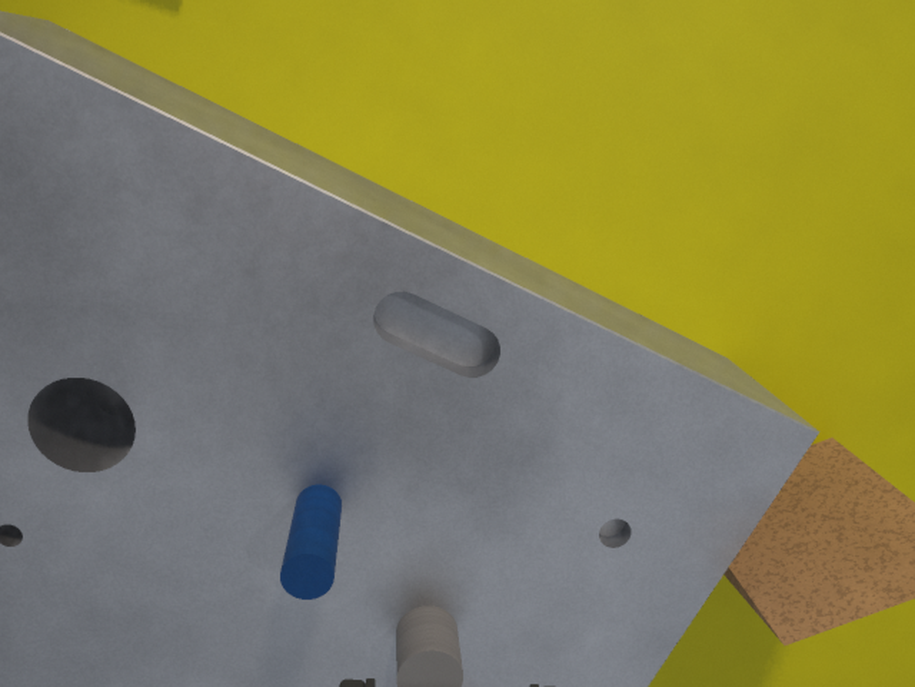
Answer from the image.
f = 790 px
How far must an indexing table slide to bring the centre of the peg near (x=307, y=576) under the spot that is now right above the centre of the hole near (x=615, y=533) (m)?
~0.076 meters
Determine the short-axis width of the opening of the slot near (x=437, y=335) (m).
~0.013 meters
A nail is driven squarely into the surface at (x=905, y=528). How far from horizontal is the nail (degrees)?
~0°
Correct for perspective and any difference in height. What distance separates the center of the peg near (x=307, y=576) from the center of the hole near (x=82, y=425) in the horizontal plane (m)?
~0.058 meters
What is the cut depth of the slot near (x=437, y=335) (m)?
~0.008 meters
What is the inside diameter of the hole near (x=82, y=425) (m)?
~0.024 meters
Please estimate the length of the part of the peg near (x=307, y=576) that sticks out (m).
~0.030 meters
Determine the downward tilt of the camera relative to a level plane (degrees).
~71°
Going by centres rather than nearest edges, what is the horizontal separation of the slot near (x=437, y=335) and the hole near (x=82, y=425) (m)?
~0.085 meters
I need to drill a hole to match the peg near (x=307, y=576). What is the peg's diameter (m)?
~0.011 meters
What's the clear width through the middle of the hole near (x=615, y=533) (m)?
~0.009 meters
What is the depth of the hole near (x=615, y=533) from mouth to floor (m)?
~0.006 meters
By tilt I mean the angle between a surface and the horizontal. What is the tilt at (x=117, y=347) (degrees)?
~0°
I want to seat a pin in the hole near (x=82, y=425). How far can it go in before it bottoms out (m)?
~0.033 meters
